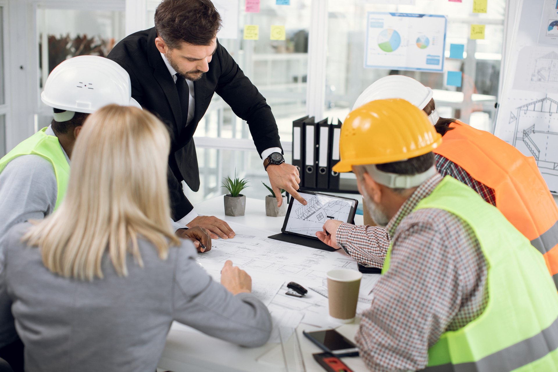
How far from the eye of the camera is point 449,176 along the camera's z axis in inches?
44.4

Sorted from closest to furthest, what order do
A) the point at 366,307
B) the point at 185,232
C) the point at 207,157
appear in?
the point at 366,307 < the point at 185,232 < the point at 207,157

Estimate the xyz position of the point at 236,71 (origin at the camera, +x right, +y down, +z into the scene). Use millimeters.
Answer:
(-217, -587, 2479)

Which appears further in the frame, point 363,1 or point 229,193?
point 363,1

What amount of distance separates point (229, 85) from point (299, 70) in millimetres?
1860

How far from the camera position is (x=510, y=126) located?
293cm

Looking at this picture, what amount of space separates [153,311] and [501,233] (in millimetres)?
737

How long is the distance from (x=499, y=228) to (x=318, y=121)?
2.07 m

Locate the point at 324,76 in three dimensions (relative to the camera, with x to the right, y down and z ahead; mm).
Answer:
(293, -701, 3090)

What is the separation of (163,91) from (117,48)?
0.89ft

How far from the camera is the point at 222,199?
96.6 inches

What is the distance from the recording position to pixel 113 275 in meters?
0.93

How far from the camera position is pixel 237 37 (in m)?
3.15

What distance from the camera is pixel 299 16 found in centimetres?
336

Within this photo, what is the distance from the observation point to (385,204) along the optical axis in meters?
1.15

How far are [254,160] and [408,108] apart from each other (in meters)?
4.56

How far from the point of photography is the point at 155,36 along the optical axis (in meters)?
2.09

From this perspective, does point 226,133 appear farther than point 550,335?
Yes

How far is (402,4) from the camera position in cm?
292

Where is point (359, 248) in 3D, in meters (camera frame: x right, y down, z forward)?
(0.26, 0.20, 1.57)

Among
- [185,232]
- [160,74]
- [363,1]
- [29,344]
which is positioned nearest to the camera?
[29,344]

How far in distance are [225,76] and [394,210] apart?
1516 mm

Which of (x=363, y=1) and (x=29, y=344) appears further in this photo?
(x=363, y=1)
